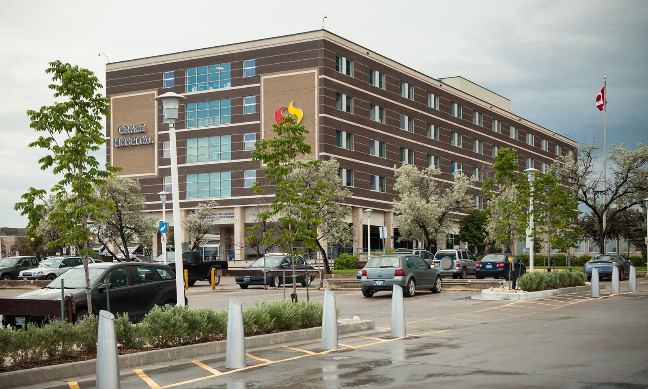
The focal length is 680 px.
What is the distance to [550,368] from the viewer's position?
9523 millimetres

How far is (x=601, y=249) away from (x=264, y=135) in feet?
95.7

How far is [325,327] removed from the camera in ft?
40.3

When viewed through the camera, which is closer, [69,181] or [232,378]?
[232,378]

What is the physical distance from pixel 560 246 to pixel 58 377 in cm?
2736

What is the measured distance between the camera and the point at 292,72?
197 feet

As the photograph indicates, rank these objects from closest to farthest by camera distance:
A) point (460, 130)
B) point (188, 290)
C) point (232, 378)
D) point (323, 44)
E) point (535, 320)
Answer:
point (232, 378)
point (535, 320)
point (188, 290)
point (323, 44)
point (460, 130)

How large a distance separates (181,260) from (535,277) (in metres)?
15.1

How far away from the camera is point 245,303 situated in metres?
23.5

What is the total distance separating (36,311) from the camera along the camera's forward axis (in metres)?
11.8

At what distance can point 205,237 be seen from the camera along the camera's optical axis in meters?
67.2

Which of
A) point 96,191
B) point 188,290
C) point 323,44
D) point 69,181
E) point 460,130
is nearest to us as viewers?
point 69,181

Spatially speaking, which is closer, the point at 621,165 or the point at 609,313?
the point at 609,313

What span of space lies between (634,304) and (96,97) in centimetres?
1699

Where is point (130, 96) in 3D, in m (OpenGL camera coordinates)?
(-19.10, 9.71, -67.38)

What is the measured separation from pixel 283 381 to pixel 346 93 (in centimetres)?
5357

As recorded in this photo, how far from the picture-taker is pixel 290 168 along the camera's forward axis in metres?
17.6

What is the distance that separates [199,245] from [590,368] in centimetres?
5808

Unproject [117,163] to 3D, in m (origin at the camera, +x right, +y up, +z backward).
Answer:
(-20.80, 3.12, -68.62)

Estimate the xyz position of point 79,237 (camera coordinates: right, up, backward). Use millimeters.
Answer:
(-4251, -745, -11883)

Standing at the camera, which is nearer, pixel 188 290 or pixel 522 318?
pixel 522 318

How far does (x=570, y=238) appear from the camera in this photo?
34969mm

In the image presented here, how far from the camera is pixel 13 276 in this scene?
40750 mm
